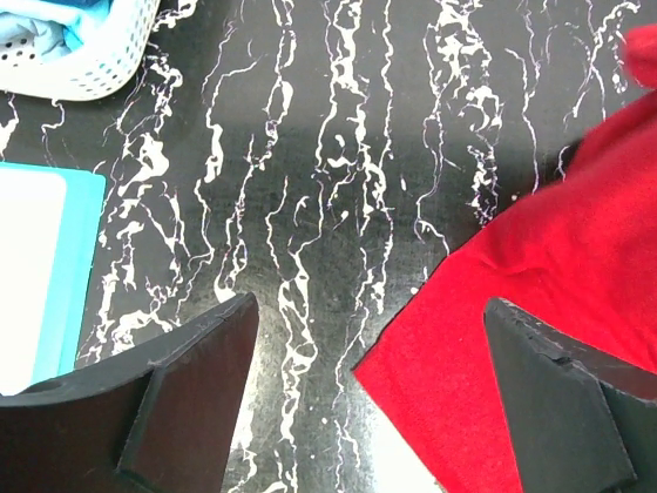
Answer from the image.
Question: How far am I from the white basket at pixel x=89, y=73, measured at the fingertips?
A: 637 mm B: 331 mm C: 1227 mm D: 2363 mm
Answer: B

